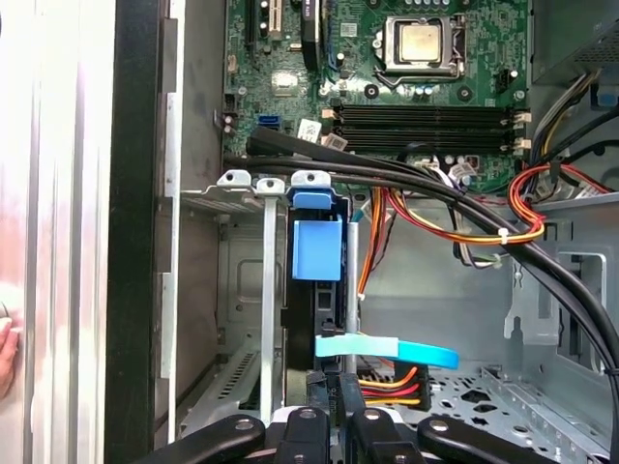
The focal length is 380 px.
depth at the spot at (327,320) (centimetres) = 17.3
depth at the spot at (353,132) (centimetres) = 30.2
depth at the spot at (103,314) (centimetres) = 32.7
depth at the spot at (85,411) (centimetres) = 32.8
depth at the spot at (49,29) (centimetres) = 33.4
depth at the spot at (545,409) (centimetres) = 24.8
